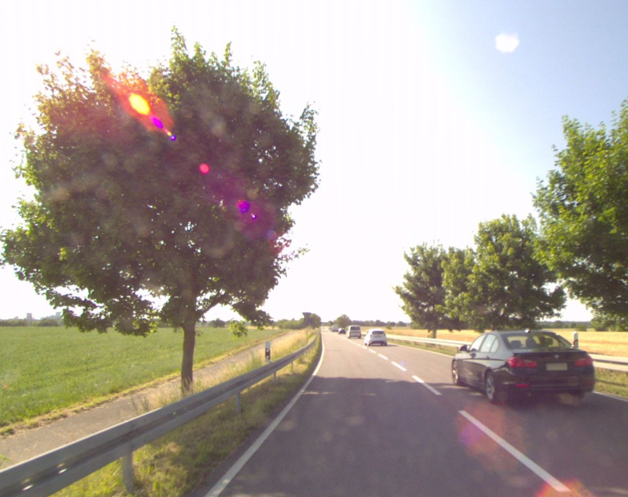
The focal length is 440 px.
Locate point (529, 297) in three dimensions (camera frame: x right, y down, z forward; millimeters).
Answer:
(12162, 2629, 23056)

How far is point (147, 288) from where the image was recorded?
35.7 feet

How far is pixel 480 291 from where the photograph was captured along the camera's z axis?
2420 centimetres

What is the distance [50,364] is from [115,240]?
2522cm

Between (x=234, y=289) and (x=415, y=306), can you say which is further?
(x=415, y=306)

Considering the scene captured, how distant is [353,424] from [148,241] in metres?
7.07

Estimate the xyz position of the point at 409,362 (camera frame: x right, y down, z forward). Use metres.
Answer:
(4.52, 5.27, 19.49)

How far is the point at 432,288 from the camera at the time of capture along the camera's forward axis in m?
35.9

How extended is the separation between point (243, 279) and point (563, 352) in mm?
8055

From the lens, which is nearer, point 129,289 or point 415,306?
point 129,289

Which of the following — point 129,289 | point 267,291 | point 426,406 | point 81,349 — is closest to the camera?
point 426,406

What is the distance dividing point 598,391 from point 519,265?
1948cm

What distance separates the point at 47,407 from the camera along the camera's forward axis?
1606 centimetres

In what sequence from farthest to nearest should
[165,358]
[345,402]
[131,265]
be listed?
[165,358]
[131,265]
[345,402]

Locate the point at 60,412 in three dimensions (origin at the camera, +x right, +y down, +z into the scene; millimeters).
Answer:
(-8962, 5902, 16056)

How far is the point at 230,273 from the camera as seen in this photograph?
11.8 m

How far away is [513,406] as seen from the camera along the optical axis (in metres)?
6.52

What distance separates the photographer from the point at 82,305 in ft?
40.4

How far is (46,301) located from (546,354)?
467 inches

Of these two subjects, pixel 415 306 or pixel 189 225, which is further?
pixel 415 306

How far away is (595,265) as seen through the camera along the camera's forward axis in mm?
11401

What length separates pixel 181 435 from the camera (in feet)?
17.0

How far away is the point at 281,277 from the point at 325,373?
4120mm
